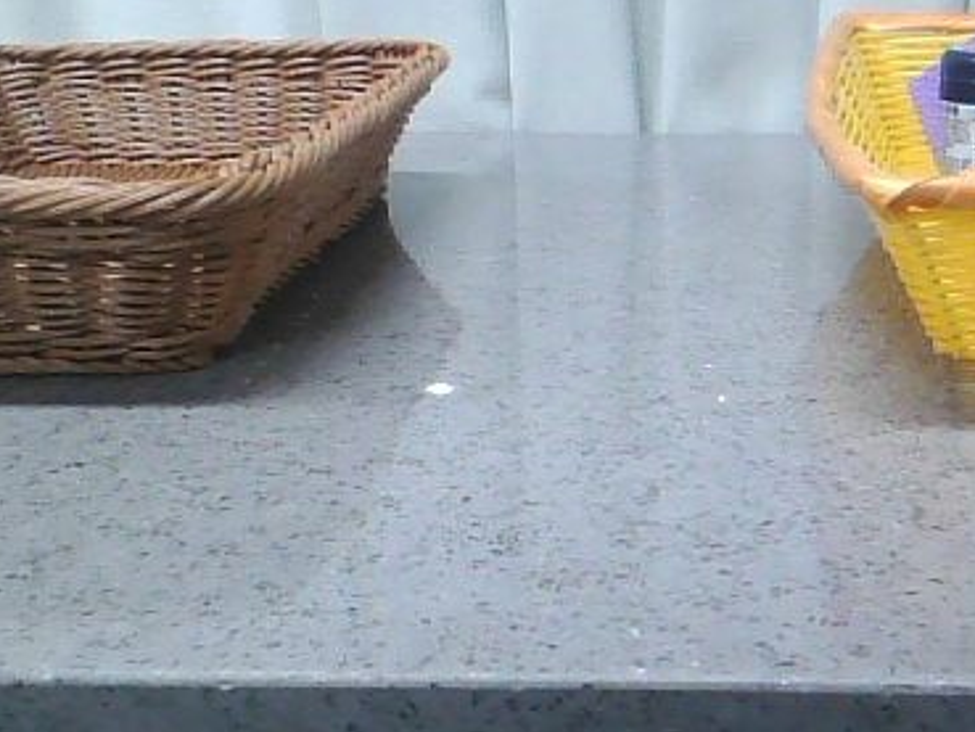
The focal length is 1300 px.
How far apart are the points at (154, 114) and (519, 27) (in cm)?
24.7
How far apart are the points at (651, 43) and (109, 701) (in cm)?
68.2
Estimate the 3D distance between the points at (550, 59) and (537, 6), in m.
0.032
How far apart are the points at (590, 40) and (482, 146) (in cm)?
9.8
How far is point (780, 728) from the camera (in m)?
0.254
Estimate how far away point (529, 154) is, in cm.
84.3
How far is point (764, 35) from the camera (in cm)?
82.7
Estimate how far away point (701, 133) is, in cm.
83.6
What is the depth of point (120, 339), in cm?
39.4
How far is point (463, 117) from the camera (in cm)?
83.7
